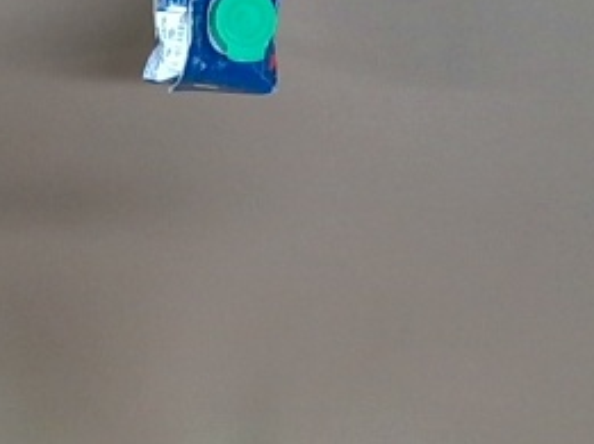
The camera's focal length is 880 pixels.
From the camera's point of view, is pixel <433, 278> more than 0.3 meters away? (yes/no) Answer: yes
What is the Euclidean distance between pixel <89, 390> and pixel <579, 133>? Use a full sentence. Answer: The actual distance between pixel <89, 390> and pixel <579, 133> is close to 0.420 meters.
Let me know the depth of pixel <301, 203>. Tell me briefly. Answer: The z-distance from the camera to pixel <301, 203> is 0.666 meters.
Range to pixel <283, 242>? Tell me briefly. Answer: Pixel <283, 242> appears at a camera distance of 0.676 meters.
What's the as-the-crow-flies distance from pixel <324, 408> to pixel <301, 203>? Use a full sentence. Answer: Measured point to point, pixel <324, 408> and pixel <301, 203> are 0.179 meters apart.
Tell me how far into the scene pixel <80, 331> sits, measured from the camera. Tell me briefly. Answer: The depth at pixel <80, 331> is 0.687 meters.
